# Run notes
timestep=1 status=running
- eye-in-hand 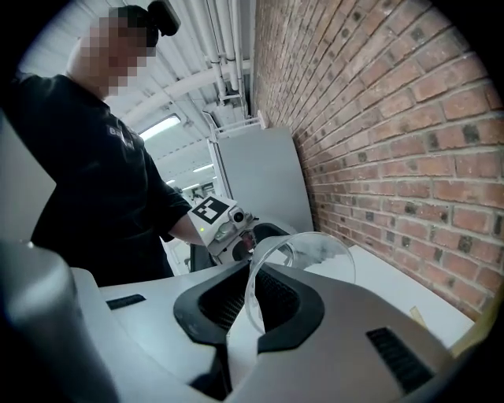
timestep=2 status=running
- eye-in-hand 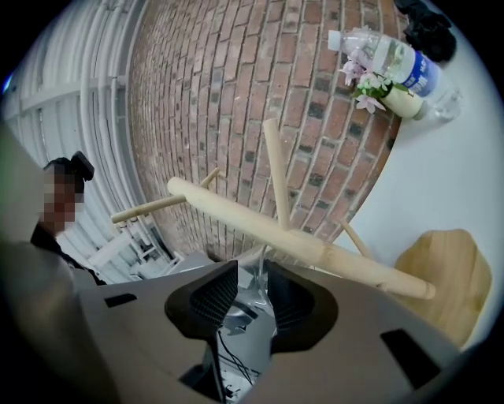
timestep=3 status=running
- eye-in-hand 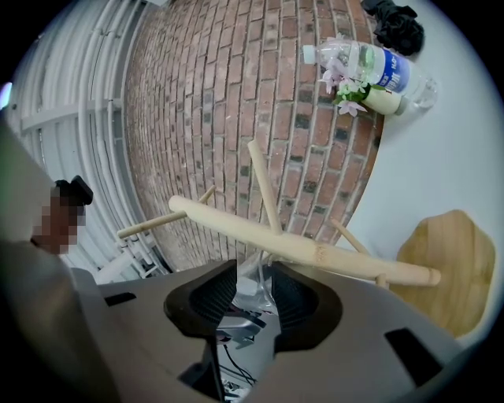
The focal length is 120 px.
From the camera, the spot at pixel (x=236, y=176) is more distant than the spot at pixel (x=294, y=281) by 39 cm.
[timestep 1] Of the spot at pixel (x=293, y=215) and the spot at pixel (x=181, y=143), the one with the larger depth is the spot at pixel (x=181, y=143).
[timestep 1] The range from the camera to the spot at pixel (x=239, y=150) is 71 cm.
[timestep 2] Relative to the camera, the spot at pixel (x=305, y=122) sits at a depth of 28 cm.
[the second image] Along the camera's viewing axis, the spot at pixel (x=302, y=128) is 29 cm out.
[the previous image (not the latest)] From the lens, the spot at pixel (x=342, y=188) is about 31 cm away.
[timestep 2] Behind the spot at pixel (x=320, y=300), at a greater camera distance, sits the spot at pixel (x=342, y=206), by 29 cm.
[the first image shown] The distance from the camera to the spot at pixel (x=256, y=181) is 73 cm.
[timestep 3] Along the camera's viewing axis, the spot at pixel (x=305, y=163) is 34 cm out.
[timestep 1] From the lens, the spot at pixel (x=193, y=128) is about 237 cm away.
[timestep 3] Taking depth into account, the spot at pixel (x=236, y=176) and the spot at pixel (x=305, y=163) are 26 cm apart.
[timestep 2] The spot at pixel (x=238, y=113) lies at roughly 34 cm from the camera.
